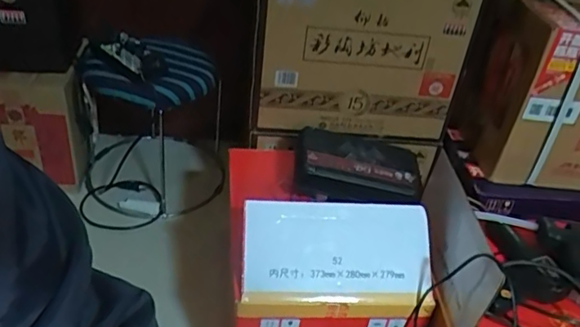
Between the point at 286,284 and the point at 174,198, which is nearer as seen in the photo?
the point at 286,284

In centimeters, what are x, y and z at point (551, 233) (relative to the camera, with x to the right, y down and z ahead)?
(40.8, 10.9, 84.4)

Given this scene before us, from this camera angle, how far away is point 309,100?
3.156 ft

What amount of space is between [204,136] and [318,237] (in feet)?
2.234

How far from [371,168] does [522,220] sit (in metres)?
0.260

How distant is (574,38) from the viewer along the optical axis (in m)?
0.756

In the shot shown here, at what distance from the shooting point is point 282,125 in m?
0.982

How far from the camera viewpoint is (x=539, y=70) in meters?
0.795

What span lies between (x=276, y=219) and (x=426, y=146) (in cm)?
40.0

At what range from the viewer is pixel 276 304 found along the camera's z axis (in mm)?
738

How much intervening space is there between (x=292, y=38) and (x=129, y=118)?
685 mm

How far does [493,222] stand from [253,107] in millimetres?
454

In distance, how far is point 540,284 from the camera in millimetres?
792

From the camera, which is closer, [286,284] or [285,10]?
[286,284]

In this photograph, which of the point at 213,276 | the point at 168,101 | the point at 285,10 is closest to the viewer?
the point at 285,10

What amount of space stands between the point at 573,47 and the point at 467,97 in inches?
8.27

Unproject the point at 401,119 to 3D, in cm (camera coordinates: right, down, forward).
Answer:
(20.4, -8.0, 98.7)

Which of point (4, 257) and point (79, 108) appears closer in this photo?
point (4, 257)

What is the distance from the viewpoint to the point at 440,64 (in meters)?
0.953

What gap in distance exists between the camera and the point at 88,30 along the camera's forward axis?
1.241m

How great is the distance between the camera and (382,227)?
2.525 feet

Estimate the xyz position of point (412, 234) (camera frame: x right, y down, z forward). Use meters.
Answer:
(0.177, 0.103, 0.784)

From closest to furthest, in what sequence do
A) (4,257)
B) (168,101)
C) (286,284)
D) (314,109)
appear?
(4,257)
(286,284)
(314,109)
(168,101)
